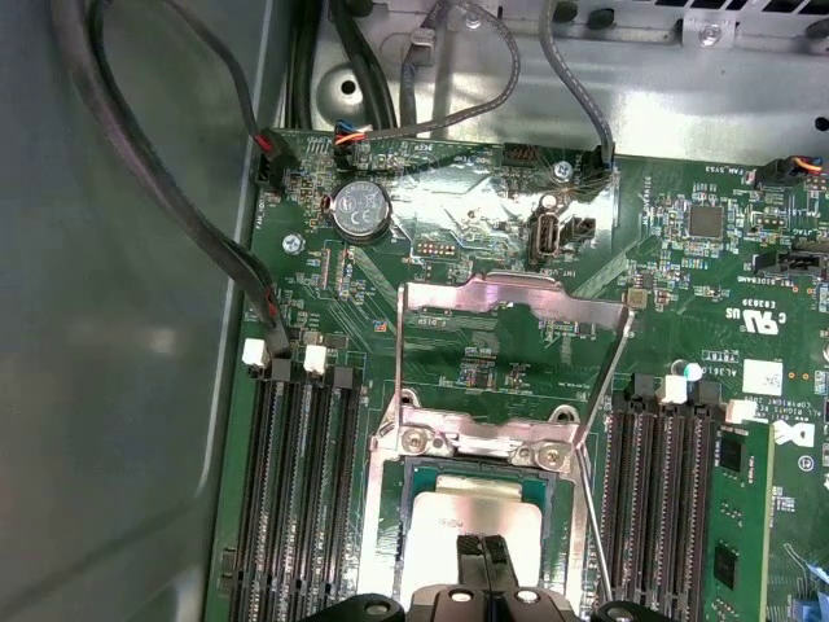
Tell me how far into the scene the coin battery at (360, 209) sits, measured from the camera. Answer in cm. 18.2
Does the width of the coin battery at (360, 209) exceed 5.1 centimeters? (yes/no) no
